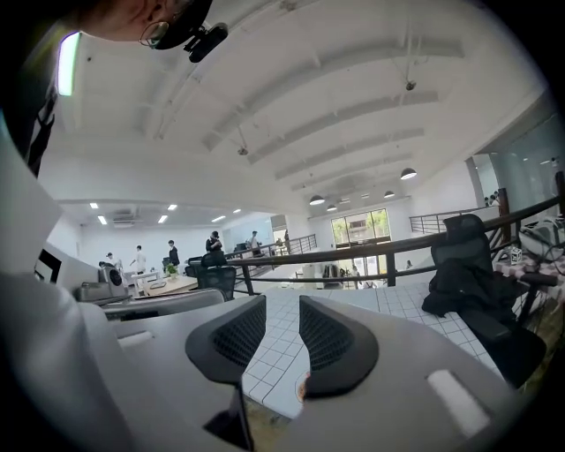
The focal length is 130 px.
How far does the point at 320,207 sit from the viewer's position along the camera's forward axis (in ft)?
21.47

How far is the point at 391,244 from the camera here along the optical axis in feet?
2.42

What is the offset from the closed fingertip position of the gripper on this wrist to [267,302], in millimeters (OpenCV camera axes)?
(-95, 465, 751)

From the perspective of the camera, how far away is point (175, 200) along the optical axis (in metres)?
2.20

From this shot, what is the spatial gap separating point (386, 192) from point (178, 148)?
24.336 ft

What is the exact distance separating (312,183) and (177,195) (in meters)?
5.04

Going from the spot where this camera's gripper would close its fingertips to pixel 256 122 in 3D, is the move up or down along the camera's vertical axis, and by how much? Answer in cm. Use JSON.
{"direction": "up", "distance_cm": 238.3}

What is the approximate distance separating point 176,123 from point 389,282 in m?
3.71

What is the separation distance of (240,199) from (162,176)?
200.1cm

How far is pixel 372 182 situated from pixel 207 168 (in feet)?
21.11

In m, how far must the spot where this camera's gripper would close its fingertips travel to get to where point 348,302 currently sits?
0.76

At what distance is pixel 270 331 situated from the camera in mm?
542

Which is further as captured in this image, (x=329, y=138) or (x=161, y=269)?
(x=161, y=269)

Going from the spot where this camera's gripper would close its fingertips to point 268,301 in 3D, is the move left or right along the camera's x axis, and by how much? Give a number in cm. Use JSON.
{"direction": "left", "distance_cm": 9.0}

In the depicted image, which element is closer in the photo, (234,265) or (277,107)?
(234,265)

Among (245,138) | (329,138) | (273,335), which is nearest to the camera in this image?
(273,335)

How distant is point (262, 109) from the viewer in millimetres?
2011

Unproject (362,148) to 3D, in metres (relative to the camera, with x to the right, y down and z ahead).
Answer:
(2.549, -2.543, 3.508)

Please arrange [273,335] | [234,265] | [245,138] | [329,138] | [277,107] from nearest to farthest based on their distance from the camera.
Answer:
[273,335], [234,265], [277,107], [245,138], [329,138]

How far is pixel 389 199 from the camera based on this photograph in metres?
4.95

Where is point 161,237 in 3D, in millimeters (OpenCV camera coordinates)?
(-5274, 420, 4593)

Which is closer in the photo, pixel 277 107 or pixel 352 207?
pixel 277 107

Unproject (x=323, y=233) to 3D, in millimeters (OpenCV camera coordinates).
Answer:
(2077, 268, 6571)

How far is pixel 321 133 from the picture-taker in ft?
10.13

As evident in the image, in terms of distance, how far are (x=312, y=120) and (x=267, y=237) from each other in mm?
4448

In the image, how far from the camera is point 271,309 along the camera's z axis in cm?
75.9

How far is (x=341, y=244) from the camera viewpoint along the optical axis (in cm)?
622.6
